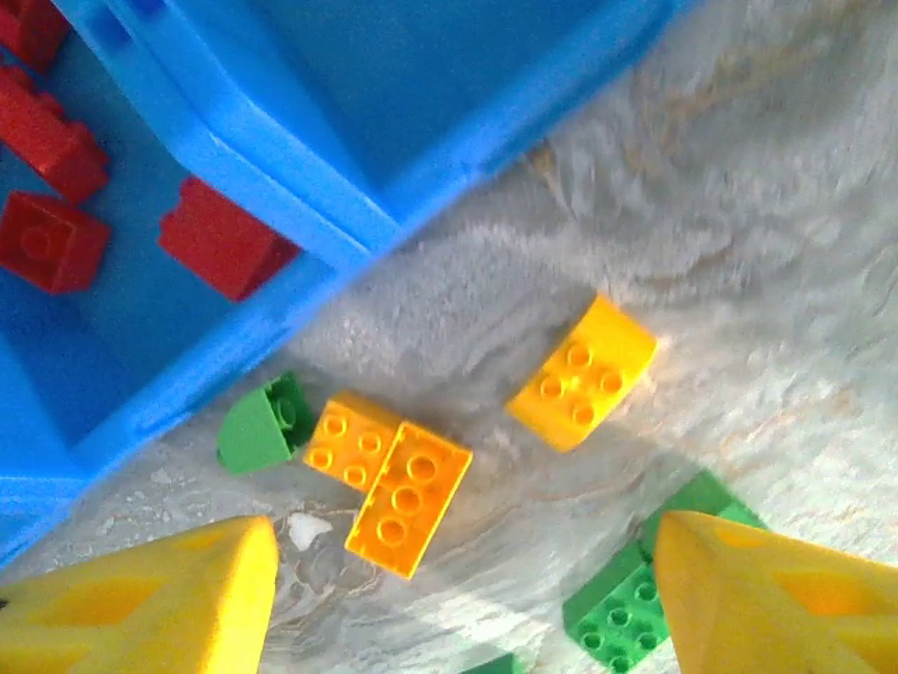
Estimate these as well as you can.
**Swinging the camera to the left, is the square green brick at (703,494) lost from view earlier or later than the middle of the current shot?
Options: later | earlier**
earlier

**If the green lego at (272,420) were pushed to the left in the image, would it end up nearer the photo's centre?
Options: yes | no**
no

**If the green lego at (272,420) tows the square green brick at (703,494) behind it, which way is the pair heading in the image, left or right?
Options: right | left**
left

